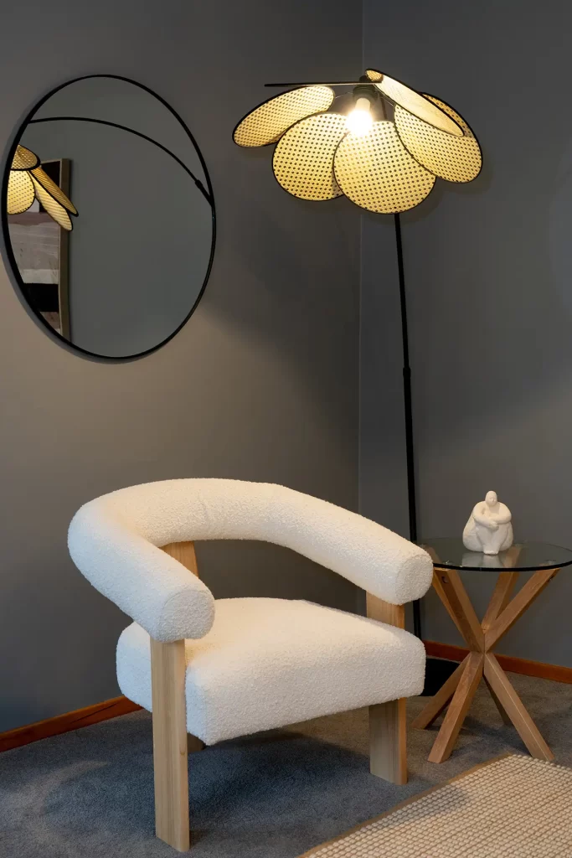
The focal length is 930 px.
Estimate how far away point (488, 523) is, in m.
2.559
